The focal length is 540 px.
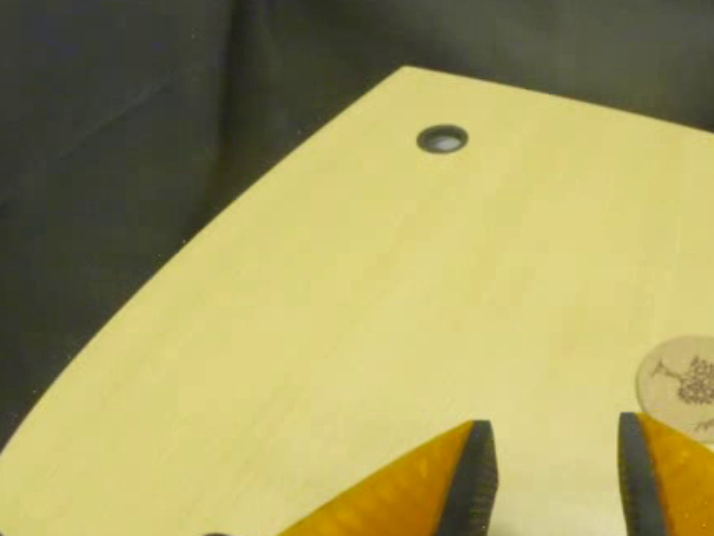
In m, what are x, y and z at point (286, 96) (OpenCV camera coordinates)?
(-0.176, -0.417, 1.130)

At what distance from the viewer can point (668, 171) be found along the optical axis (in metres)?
0.507

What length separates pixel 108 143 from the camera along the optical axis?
0.850 meters

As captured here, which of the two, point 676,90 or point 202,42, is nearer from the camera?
point 676,90

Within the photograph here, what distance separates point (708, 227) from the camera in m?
0.438

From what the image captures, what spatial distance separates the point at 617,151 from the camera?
547 millimetres

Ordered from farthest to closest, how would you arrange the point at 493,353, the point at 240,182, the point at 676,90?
1. the point at 240,182
2. the point at 676,90
3. the point at 493,353

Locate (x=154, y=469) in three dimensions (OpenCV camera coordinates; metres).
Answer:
(-0.171, 0.175, 0.366)

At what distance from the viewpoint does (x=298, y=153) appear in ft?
2.102

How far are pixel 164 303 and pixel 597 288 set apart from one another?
39.8 cm

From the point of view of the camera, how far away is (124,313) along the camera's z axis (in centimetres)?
48.9

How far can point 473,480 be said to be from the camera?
125 mm

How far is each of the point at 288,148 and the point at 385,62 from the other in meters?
0.371

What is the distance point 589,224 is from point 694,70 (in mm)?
342

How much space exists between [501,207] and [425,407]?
251mm

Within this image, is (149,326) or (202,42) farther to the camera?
(202,42)

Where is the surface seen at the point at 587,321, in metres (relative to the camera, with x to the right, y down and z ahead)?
(0.181, 0.053, 0.393)

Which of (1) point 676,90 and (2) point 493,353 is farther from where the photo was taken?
(1) point 676,90

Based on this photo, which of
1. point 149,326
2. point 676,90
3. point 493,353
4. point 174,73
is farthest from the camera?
point 174,73

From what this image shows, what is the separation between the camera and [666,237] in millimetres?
440

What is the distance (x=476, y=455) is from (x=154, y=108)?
948 millimetres

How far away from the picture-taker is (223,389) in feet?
1.346

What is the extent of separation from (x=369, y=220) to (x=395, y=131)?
185mm
